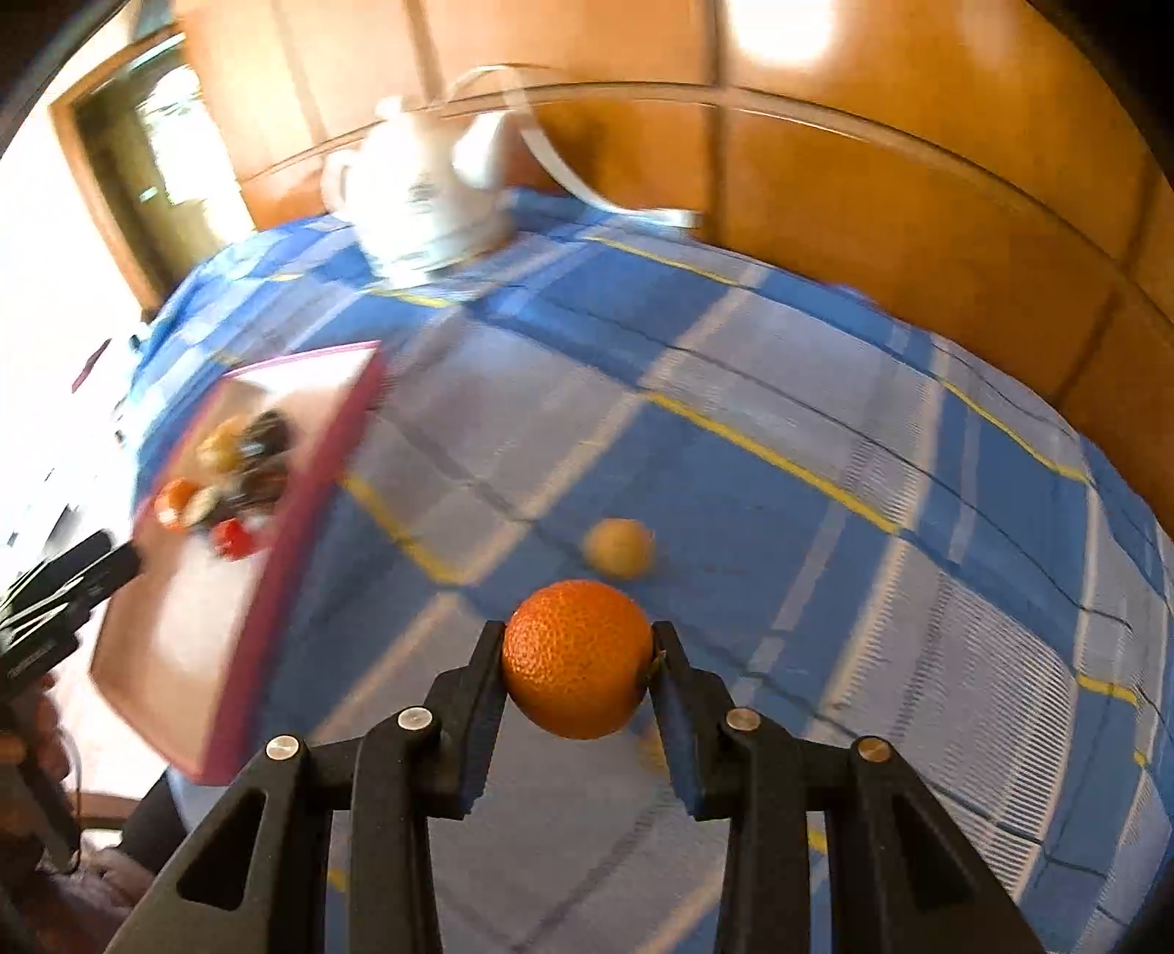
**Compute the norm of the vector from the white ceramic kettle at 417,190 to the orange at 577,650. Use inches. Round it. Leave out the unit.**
16

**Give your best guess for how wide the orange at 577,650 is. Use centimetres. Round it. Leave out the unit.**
3

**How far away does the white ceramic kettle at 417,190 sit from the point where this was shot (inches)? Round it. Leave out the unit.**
12

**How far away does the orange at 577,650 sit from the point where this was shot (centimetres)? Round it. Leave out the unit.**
10

